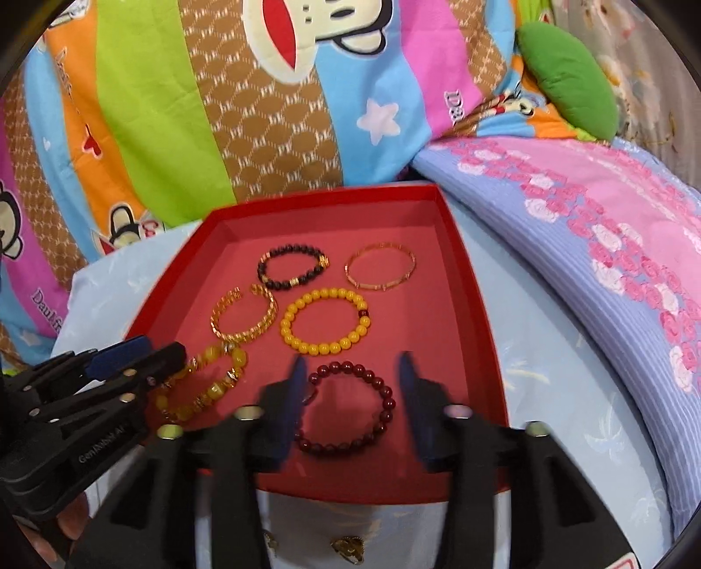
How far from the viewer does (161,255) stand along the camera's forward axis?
0.296m

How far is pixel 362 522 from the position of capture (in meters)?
0.104

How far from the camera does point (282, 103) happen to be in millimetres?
247

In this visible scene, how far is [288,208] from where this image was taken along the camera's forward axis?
260mm

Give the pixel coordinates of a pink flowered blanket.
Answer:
[591, 219]

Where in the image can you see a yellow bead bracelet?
(327, 320)

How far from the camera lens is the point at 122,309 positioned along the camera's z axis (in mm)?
254

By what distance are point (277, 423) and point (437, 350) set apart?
0.400 ft

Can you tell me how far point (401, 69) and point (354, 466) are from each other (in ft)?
1.362

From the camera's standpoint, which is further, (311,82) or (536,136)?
(536,136)

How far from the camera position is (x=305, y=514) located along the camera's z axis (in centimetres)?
10.9

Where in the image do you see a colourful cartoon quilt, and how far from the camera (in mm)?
(219, 109), 237 mm

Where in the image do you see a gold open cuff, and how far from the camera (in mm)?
(244,315), 213 mm

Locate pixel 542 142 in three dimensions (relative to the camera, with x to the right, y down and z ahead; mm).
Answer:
(336, -268, 333)

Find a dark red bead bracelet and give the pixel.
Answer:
(345, 409)

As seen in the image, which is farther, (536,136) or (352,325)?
(536,136)

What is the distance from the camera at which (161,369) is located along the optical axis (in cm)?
11.6

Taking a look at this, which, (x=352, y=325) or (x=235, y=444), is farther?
(x=352, y=325)

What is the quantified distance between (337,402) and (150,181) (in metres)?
0.361

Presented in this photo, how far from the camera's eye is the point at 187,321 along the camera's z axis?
8.58 inches

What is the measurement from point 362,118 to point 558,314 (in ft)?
0.962

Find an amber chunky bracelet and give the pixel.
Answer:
(198, 384)

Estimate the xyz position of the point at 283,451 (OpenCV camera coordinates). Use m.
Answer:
(-0.020, 0.047, 0.070)
